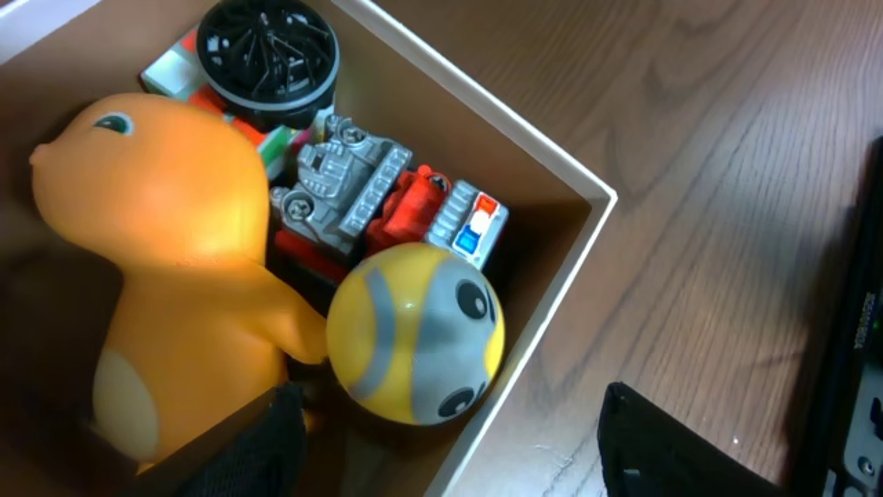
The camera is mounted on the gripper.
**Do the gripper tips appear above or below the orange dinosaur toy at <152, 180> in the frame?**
The gripper tips appear below the orange dinosaur toy at <152, 180> in the frame.

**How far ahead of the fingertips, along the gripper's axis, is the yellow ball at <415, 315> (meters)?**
Around 0.037 meters forward.

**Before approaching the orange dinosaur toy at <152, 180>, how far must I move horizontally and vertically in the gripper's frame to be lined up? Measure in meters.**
You'd move 0.093 meters left and 0.030 meters up.

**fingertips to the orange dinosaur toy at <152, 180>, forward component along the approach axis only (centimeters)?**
Looks like 6.7 centimeters.

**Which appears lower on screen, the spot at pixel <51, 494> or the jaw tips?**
The spot at pixel <51, 494> is lower in the frame.

